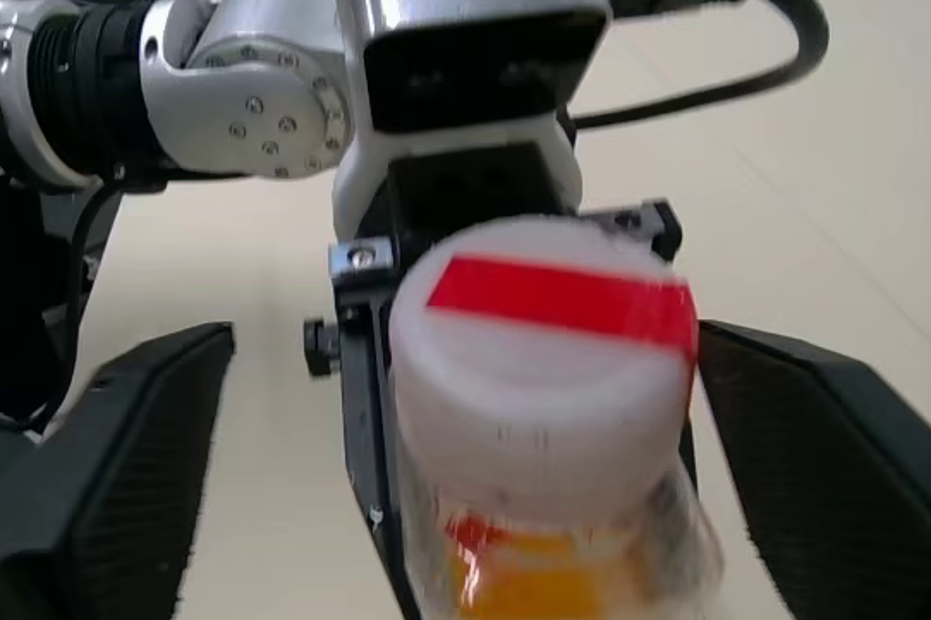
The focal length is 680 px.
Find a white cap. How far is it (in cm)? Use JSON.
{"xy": [545, 330], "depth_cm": 8.8}
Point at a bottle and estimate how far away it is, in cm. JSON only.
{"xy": [564, 560], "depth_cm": 9.1}
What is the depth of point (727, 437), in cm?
9.0
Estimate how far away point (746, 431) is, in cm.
8.6
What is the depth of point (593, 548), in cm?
9.2
